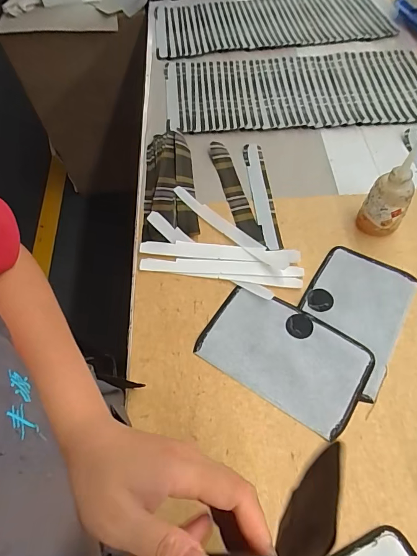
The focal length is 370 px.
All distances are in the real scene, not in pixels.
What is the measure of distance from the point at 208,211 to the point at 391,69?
54.3 cm

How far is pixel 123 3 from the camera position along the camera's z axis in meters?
1.043

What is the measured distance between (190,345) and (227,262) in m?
0.151

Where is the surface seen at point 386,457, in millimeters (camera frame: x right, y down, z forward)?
(216, 218, 449)

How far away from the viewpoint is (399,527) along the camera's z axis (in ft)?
1.347

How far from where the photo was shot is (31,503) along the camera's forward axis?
0.581ft

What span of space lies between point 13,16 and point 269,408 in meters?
1.320

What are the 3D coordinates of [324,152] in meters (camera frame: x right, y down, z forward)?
(0.221, -0.240, 0.705)

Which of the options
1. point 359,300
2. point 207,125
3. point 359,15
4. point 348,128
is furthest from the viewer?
point 359,15

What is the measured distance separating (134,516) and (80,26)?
125.4 centimetres

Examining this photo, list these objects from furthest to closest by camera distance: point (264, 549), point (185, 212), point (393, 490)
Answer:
point (185, 212) → point (393, 490) → point (264, 549)

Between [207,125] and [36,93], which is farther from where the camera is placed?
[36,93]

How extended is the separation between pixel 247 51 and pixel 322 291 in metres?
0.641

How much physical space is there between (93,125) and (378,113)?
1021mm

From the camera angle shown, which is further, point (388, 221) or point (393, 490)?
point (388, 221)

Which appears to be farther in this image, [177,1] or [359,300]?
[177,1]

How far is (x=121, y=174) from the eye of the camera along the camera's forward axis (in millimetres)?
1494

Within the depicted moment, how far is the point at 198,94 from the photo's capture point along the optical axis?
83.8 cm

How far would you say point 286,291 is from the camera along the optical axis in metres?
0.566

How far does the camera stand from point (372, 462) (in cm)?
44.6

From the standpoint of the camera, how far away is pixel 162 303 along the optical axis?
0.568m

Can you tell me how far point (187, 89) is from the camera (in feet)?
2.809

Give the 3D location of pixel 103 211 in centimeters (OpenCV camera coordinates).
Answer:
(-45.9, -29.1, 161.4)
